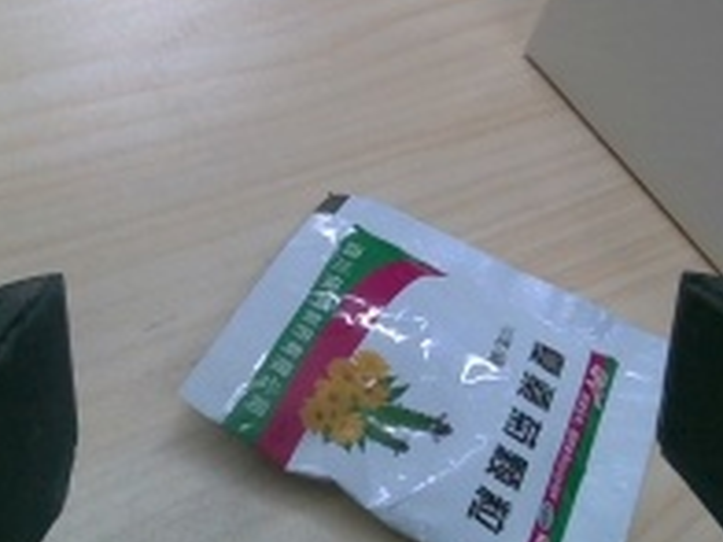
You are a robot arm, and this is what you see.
Of point (544, 94) and the sachet near (437, 414), the one sitting further away is point (544, 94).
The scene depth at point (285, 529) is 146 mm.
From the lens, point (492, 532) is about 147 mm away.
Point (499, 374) is at a depth of 165 mm.
The distance from the camera to point (400, 433) is 152 mm.
The vector from point (400, 433) to the sachet near (437, 414) has a length of 9 mm.
